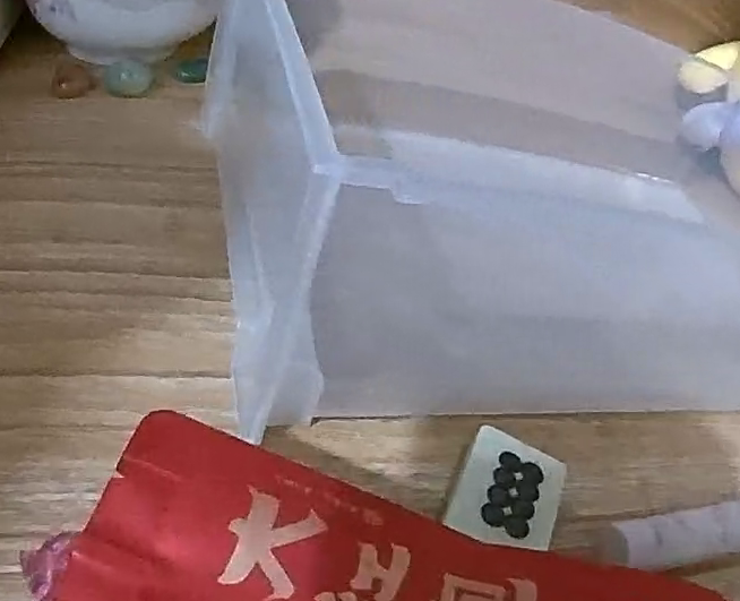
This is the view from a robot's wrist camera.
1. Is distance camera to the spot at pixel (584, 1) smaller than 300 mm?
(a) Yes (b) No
b
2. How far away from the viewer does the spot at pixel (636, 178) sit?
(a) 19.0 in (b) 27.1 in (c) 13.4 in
c
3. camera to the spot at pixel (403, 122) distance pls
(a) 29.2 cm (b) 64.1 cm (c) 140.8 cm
a
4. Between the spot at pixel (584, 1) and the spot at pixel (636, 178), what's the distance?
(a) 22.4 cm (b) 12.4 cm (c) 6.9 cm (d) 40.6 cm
b
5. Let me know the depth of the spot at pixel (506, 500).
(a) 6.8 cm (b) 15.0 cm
b
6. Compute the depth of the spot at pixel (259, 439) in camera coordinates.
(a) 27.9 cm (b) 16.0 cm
b
